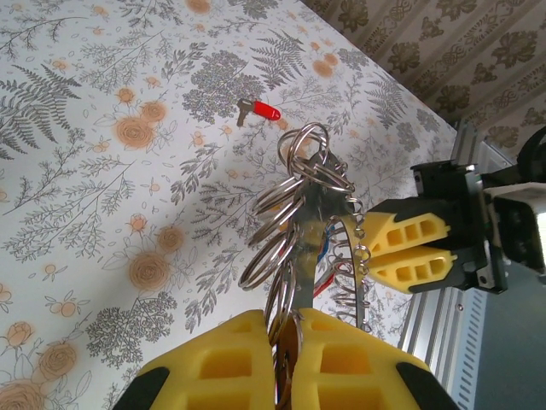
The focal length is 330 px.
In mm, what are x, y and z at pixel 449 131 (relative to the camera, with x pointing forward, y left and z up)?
(696, -365, 157)

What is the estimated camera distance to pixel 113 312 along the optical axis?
0.32 meters

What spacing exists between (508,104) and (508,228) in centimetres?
61.8

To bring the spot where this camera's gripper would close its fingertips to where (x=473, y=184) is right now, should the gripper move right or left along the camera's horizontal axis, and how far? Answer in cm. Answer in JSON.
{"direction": "right", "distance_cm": 13.4}

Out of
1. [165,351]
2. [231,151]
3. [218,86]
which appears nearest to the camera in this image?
[165,351]

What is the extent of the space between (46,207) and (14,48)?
0.686 feet

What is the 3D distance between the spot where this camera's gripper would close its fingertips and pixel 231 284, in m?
0.29

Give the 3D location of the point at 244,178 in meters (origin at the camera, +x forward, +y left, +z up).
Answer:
(0.443, 0.042, 0.036)

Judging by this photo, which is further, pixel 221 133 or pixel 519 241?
pixel 221 133

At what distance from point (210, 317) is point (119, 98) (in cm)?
29.1

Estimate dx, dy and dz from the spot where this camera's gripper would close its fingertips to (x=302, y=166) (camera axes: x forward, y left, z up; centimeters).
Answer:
(1.5, -0.7, 4.7)

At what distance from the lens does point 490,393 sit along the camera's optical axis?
0.46 metres

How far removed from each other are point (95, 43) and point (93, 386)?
40.9 centimetres

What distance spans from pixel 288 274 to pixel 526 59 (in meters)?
0.75

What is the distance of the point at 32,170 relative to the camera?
342mm

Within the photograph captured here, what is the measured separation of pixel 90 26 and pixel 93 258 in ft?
1.05

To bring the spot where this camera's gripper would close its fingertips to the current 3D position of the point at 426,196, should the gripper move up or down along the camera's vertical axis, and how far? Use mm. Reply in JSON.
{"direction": "up", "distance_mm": 41}

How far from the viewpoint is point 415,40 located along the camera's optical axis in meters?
0.67

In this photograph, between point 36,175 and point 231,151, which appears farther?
point 231,151

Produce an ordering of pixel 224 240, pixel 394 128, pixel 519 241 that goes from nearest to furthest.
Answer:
1. pixel 519 241
2. pixel 224 240
3. pixel 394 128

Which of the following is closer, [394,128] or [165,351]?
[165,351]

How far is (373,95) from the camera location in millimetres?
640

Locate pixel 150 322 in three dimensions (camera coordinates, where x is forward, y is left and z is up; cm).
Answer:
(32.9, 12.5, -11.6)

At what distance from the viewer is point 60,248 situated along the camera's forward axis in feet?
1.06

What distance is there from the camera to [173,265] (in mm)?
361

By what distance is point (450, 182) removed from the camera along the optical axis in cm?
23.8

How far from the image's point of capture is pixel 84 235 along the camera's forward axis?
1.105 feet
